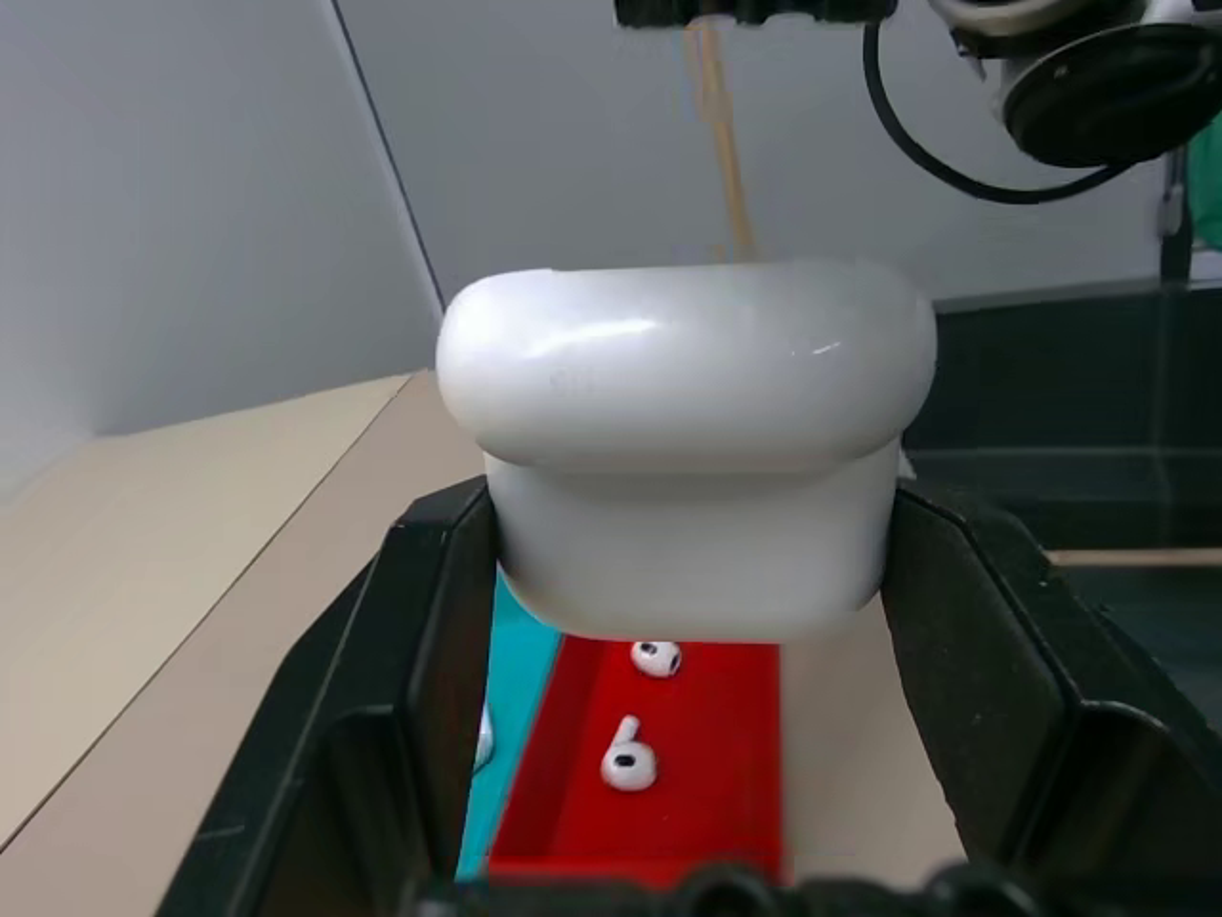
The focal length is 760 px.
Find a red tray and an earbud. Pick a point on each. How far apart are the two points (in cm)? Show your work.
Red tray: pixel (652, 831), depth ≈ 22.6 cm
Earbud: pixel (631, 765), depth ≈ 24.1 cm
Gap in the image plane ≈ 1.5 cm
Depth gap = 24.1 - 22.6 = 1.5 cm
Straight-line distance = √(gap in the image plane² + depth gap²) = √(1.5² + 1.5²) = 2.1 cm
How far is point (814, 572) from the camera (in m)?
0.089
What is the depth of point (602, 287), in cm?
7.8
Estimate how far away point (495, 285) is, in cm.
8.0
